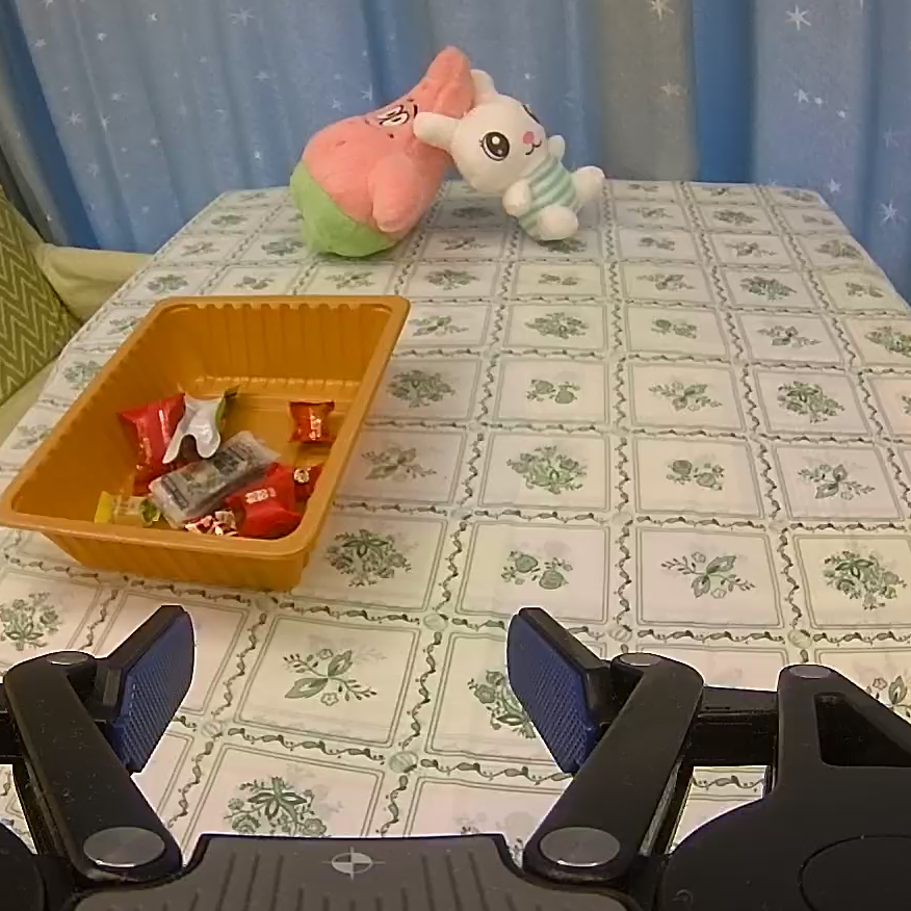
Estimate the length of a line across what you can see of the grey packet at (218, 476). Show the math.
Actual size: about 8.5 cm
Opposite edges: (160, 509), (270, 448)
Apparent size = sqrt((270 - 160)^2 + (509 - 448)^2) = 126 px
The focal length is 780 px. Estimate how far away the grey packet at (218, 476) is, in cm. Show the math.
Depth = focal length * actual size / apparent size = 780 * 8.5 / 126 = 52.6 cm
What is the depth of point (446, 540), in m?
0.467
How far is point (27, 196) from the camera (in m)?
1.510
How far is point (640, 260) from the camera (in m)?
0.709
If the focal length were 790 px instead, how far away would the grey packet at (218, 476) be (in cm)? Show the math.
Depth = focal length * actual size / apparent size = 790 * 8.5 / 126 = 53.3 cm
